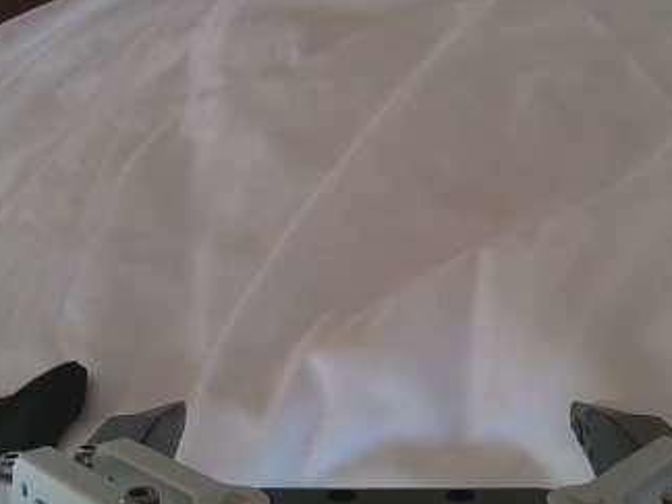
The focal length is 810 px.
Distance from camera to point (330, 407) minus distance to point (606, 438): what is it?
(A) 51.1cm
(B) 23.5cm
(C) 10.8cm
C
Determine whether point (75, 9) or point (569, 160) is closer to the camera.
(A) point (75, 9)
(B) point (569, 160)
B
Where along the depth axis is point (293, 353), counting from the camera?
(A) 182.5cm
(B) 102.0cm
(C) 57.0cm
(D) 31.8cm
D
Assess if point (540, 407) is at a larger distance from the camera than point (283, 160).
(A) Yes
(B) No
B
